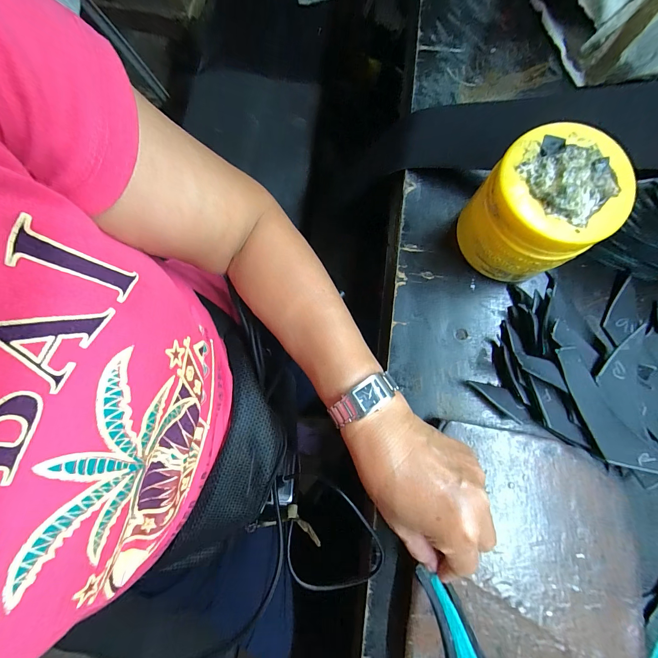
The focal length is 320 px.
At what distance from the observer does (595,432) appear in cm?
26.2

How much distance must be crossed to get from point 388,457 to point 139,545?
0.577 feet

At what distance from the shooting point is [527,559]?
0.251 metres

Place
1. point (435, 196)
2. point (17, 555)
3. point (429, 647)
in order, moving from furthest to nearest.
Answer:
point (435, 196)
point (429, 647)
point (17, 555)

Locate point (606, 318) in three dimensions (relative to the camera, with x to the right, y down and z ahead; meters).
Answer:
(0.260, -0.010, 0.295)

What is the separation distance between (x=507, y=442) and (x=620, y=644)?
16.2cm

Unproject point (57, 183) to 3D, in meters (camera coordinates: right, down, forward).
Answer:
(-0.126, -0.068, 0.146)

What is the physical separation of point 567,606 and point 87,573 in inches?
13.17

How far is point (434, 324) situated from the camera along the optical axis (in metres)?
0.303

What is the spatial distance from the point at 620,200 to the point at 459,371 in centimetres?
17.0

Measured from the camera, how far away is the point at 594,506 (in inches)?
10.04

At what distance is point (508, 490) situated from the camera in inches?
10.24

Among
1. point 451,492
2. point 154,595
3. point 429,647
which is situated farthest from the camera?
point 154,595

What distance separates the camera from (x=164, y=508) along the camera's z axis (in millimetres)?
214

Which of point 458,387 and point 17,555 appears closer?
point 17,555

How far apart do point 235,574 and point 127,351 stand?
337mm

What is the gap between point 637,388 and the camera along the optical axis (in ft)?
0.863

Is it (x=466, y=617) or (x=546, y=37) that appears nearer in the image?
(x=466, y=617)

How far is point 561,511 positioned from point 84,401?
0.345 metres

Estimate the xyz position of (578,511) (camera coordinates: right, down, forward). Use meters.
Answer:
(0.202, 0.148, 0.255)

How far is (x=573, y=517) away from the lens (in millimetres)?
255

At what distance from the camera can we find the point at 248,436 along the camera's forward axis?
0.289m

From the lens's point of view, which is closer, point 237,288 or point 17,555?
point 17,555
